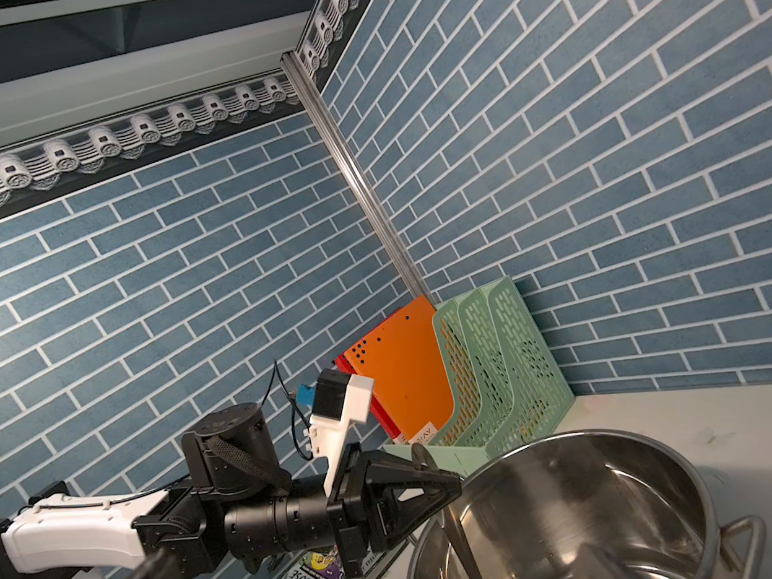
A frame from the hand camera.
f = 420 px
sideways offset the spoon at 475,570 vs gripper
Right: 10.8 cm.
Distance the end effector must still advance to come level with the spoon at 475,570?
21.2 cm.
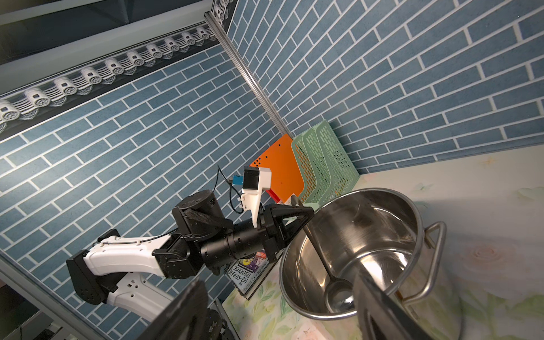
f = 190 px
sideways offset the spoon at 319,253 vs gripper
Right: 9.8 cm.
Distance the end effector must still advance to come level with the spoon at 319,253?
24.8 cm.
